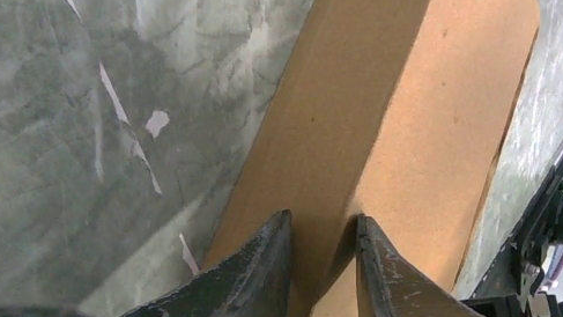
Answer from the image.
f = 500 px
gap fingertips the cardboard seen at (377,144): 30 mm
